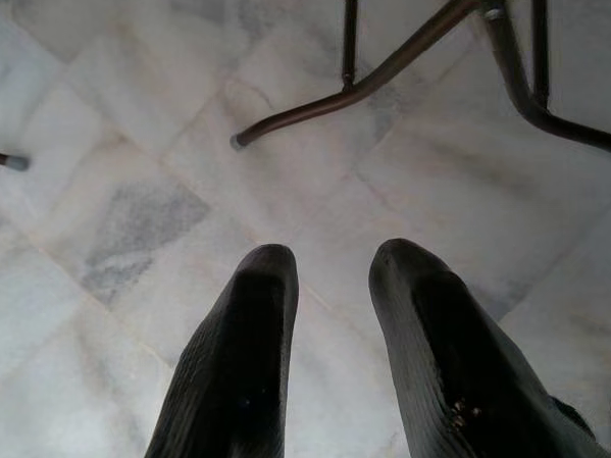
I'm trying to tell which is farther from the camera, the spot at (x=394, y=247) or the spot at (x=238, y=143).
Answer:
The spot at (x=238, y=143)
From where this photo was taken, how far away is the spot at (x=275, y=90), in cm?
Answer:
74.5 cm
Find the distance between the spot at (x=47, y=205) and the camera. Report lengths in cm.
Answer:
78.6 cm
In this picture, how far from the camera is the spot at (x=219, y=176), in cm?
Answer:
73.1 cm
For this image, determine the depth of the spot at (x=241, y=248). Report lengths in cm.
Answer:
70.2 cm
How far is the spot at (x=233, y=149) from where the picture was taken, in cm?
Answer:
73.8 cm
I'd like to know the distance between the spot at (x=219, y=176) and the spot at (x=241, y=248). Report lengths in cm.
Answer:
13.4 cm
